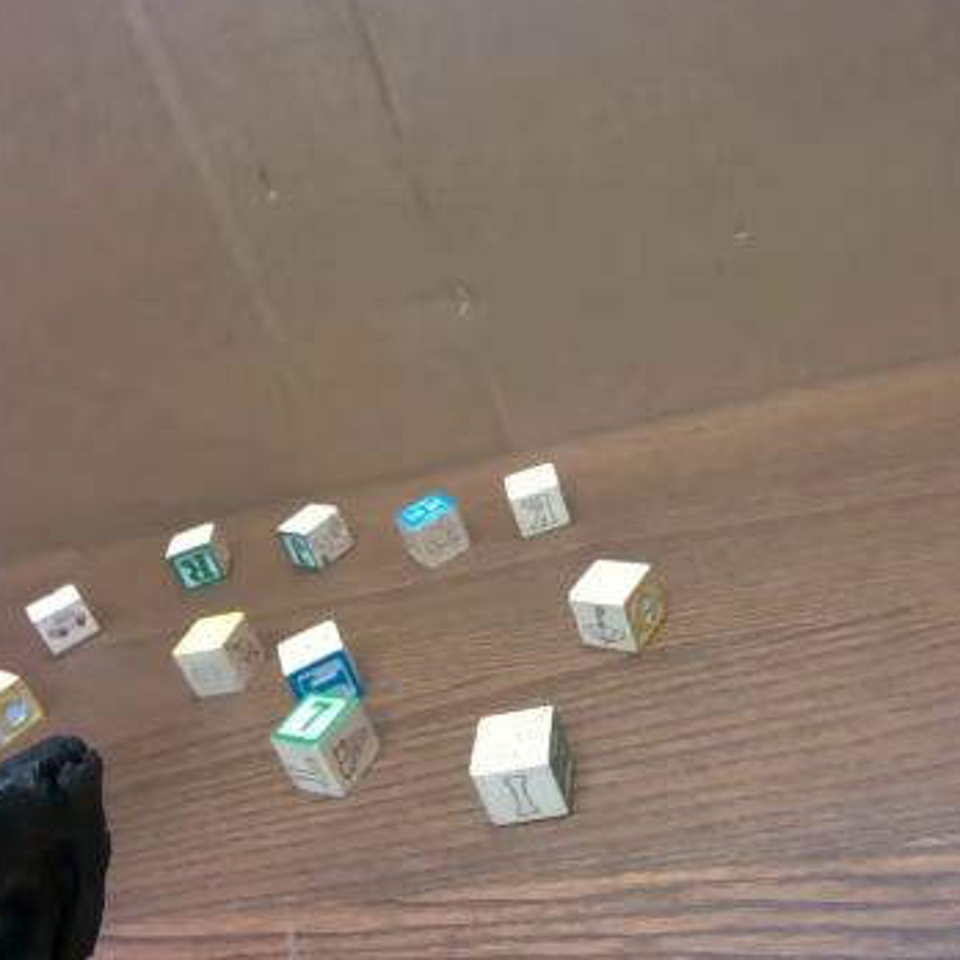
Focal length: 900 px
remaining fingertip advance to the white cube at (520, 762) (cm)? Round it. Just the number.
18
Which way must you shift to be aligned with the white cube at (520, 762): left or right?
left
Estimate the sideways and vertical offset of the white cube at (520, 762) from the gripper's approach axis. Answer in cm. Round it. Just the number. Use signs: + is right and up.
(-2, -16)
